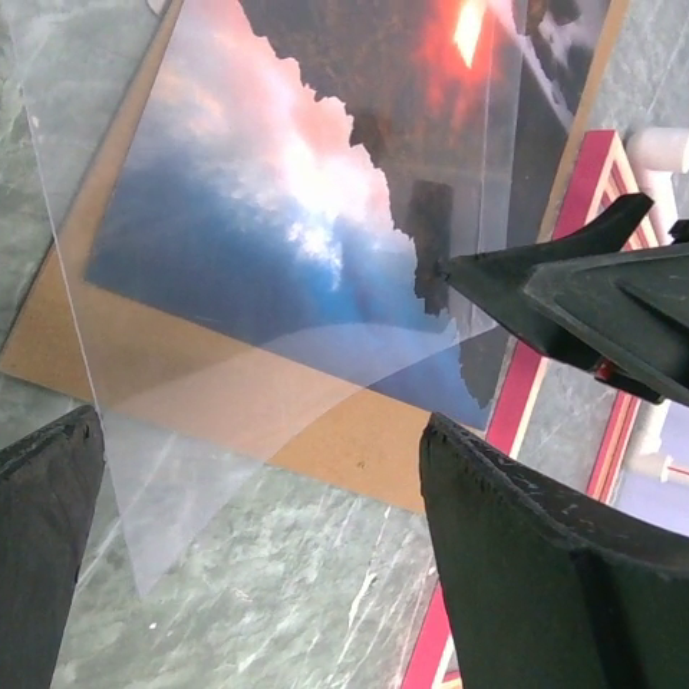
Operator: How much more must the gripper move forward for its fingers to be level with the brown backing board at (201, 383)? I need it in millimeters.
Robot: 50 mm.
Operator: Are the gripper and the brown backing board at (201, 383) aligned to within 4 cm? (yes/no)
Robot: No.
